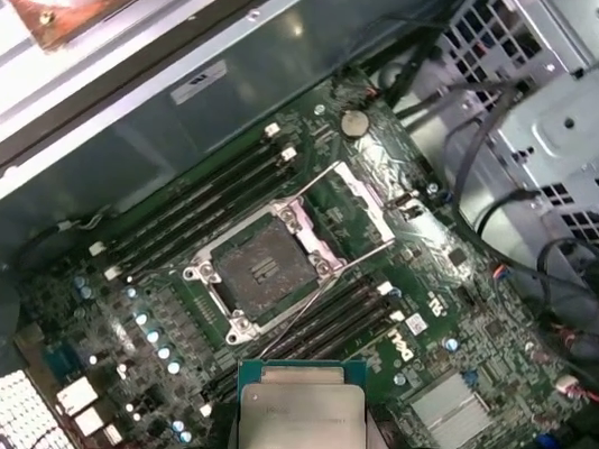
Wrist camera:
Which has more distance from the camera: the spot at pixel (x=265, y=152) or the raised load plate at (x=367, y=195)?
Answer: The spot at pixel (x=265, y=152).
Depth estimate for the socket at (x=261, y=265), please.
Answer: 12.5 inches.
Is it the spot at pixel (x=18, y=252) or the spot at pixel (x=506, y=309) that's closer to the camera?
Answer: The spot at pixel (x=18, y=252).
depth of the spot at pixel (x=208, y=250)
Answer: 12.5 inches.
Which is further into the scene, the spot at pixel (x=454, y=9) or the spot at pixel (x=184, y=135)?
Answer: The spot at pixel (x=454, y=9).
